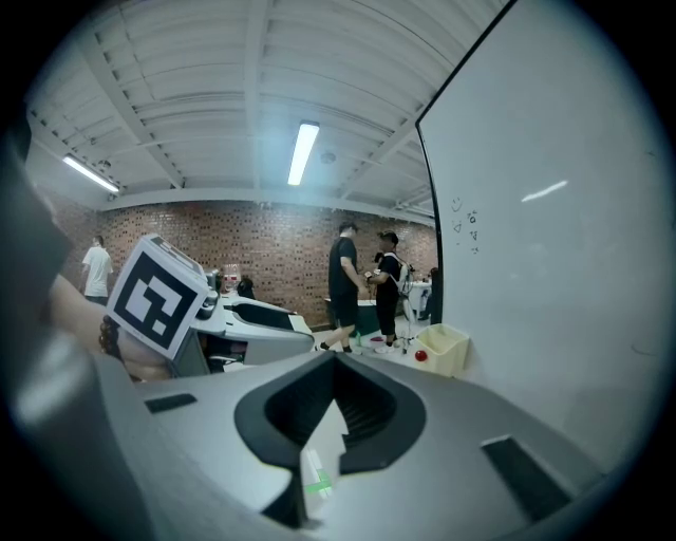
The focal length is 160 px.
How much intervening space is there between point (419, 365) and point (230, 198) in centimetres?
339.6

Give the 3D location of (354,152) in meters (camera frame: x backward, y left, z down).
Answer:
(-2.133, -0.254, -1.774)

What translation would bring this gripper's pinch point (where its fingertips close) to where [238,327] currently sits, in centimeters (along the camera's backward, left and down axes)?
(-1.6, 8.0, -0.1)

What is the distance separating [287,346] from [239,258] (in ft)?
9.528

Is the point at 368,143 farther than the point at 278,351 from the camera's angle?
Yes

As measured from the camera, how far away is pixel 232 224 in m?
2.487

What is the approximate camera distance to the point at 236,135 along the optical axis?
54.09 inches

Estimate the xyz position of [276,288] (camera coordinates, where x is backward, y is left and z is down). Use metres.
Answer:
(-2.738, 1.101, 0.370)

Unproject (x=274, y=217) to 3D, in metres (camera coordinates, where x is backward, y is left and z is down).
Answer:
(-2.759, 1.175, -0.945)

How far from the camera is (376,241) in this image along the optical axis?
139.22 inches

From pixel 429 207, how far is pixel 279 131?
3924mm

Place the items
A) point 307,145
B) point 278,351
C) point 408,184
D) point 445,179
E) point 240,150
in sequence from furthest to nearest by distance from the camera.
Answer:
point 408,184
point 240,150
point 307,145
point 445,179
point 278,351

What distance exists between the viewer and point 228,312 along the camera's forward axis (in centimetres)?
14.0

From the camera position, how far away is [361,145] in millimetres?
1980

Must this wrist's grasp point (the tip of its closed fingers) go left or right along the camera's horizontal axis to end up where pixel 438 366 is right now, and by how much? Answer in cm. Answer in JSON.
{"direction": "right", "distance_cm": 25.0}

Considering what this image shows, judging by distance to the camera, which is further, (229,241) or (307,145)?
(229,241)

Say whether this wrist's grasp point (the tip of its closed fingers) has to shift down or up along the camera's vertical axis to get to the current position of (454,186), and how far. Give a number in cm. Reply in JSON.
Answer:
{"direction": "up", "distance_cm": 28.1}

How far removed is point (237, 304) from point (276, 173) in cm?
299.1

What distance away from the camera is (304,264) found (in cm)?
294.2

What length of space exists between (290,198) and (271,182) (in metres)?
0.473

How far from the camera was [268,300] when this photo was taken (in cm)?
268.4

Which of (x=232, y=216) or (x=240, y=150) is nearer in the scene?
(x=240, y=150)

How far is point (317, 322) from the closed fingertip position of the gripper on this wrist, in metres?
3.084

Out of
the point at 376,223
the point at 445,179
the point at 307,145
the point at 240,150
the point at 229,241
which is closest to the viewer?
the point at 445,179

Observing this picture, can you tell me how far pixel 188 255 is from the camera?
7.131 ft

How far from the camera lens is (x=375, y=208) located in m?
3.578

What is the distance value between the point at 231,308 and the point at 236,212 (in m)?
3.086
